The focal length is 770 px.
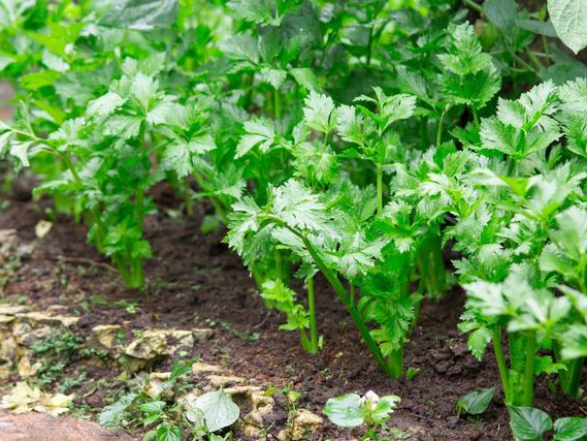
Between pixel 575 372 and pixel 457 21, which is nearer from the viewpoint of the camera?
pixel 575 372

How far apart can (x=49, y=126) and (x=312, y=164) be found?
119cm

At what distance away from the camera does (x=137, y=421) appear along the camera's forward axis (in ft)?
6.34

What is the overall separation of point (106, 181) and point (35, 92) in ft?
1.52

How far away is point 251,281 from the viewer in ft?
8.43

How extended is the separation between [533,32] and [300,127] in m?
0.77

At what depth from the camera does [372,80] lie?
2.36 m

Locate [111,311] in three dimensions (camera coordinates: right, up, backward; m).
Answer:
(-0.57, -0.28, -2.40)

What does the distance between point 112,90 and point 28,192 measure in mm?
1381

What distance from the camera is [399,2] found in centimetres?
312

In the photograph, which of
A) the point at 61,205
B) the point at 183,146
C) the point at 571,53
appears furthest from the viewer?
the point at 61,205

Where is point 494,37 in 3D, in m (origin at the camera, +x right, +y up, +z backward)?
(0.61, 0.56, -2.33)

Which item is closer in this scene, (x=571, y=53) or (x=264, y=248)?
(x=264, y=248)

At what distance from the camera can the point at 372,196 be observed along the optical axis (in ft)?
6.32

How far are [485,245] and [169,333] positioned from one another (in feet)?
3.27

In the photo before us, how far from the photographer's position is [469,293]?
1.35 metres

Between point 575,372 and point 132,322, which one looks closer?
point 575,372

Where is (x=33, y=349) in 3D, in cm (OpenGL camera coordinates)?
(-77, -38, -228)

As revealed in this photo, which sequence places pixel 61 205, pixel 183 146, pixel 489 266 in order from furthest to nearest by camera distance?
pixel 61 205
pixel 183 146
pixel 489 266

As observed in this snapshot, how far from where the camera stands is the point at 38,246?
2861 mm

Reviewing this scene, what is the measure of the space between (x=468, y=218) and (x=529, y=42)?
3.02ft

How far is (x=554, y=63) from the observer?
2352mm

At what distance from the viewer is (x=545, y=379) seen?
1.92 meters
